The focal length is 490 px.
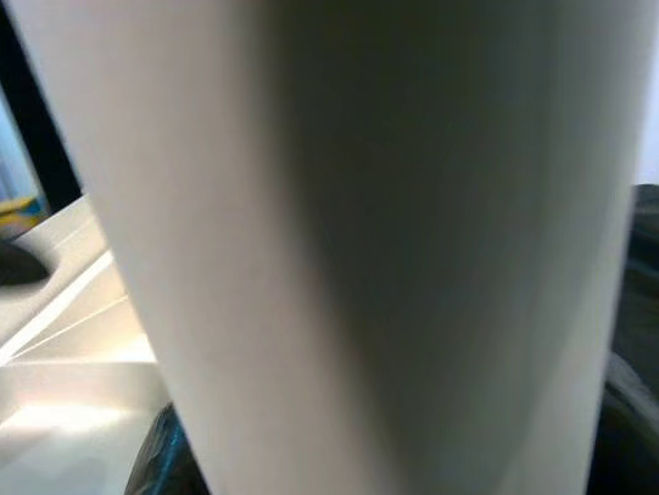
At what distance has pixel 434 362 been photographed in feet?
0.18

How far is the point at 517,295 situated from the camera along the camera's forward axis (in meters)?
0.07

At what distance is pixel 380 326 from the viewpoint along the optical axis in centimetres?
5.2

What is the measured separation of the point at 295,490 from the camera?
0.187 ft

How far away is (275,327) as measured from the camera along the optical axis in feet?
0.16

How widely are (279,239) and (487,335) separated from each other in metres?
0.03

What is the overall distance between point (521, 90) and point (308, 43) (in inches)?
1.58

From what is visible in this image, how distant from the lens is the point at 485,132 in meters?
0.06

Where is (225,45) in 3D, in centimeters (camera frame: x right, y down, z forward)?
(-0.9, -1.7, 4.1)

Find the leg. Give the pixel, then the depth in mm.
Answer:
(395, 224), 49 mm

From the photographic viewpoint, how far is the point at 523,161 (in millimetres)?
73

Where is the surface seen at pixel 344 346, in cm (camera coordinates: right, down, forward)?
(0.2, 1.0, 5.1)

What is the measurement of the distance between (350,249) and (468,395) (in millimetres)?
26

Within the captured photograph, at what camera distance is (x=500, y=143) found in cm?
6.1

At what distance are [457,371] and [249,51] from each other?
0.137ft
